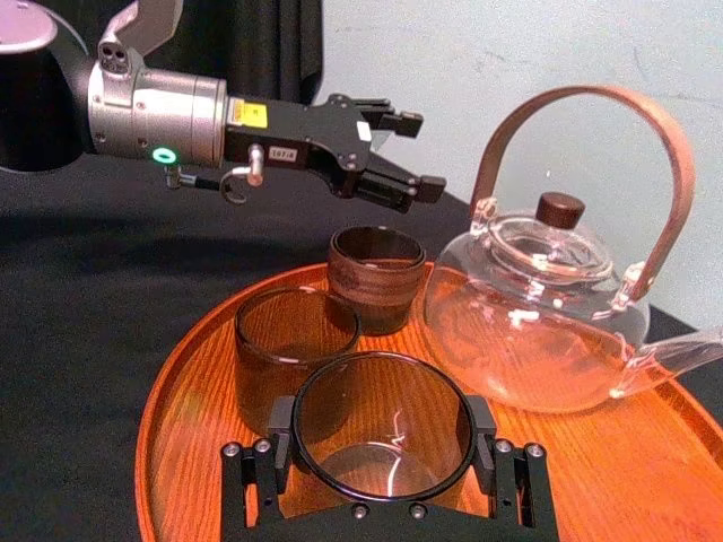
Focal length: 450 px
Measured from the camera, the closer of the spot at (86, 210) and the spot at (84, 318) is the spot at (84, 318).
Along the camera's viewing axis, the spot at (311, 236) is 0.478m out.
The spot at (493, 140) is at a depth of 0.298m.
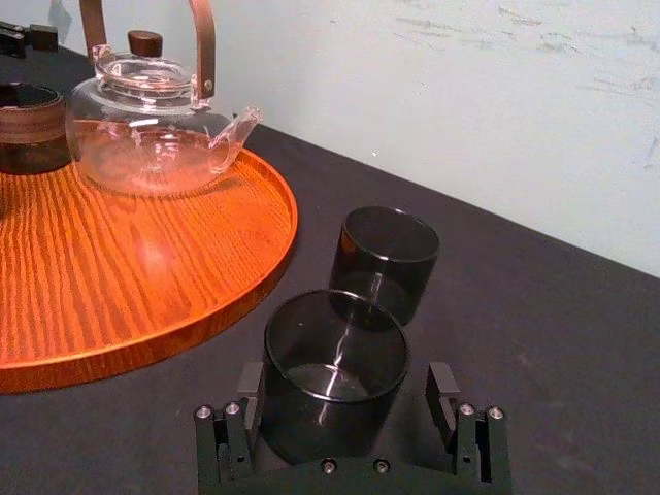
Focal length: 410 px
Measured from the camera, the closer of the spot at (570, 104) and the spot at (294, 305) is the spot at (294, 305).
Along the camera's viewing axis, the spot at (575, 55) is 0.357m out.
The spot at (637, 433) is at a depth of 0.235m.
